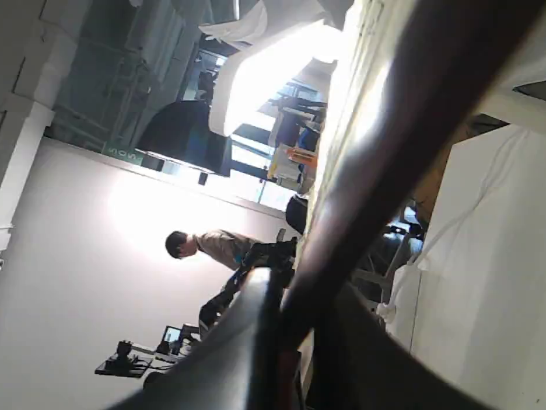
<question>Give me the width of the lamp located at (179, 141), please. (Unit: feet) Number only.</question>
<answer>2.1</answer>
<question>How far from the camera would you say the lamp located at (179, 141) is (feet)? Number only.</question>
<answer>12.3</answer>
